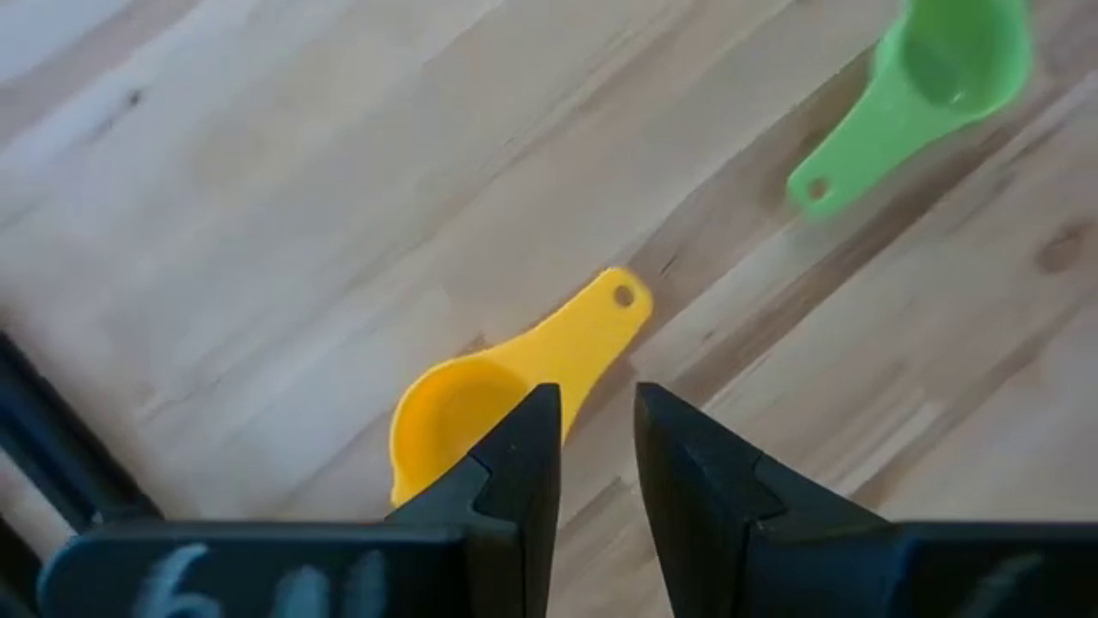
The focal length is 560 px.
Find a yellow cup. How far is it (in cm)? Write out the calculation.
Location: (500, 387)
Endpoints: (391, 462), (647, 319)
Span in the image = sqrt((647 - 391)^2 + (462 - 319)^2) = 293 px
True span ≈ 12.8 cm
Distance = focal length * true span / span in the image = 560 * 12.8 / 293 = 24.5 cm
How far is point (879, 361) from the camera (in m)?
0.292
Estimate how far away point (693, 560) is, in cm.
7.4
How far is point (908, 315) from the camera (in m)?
0.293
